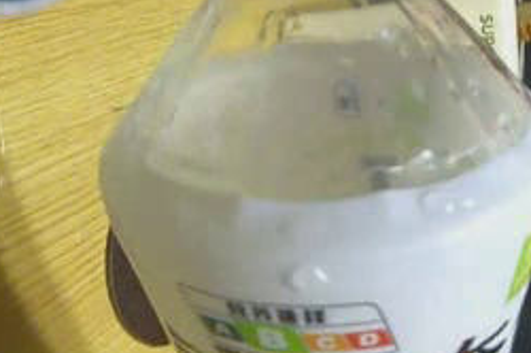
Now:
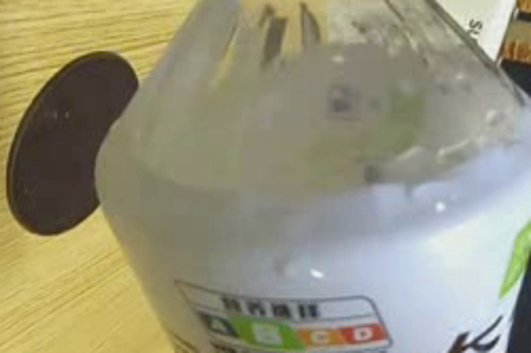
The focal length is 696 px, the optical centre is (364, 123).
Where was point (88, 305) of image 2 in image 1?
out of view
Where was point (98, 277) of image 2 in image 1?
out of view
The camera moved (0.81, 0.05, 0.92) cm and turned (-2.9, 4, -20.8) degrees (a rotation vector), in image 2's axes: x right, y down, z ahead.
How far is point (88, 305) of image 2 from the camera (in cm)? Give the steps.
Match in image 1: out of view, so can't triangulate
Depth by eye ~ 44.7 cm
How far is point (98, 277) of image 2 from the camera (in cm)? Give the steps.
Match in image 1: out of view, so can't triangulate
Depth by eye ~ 45.5 cm
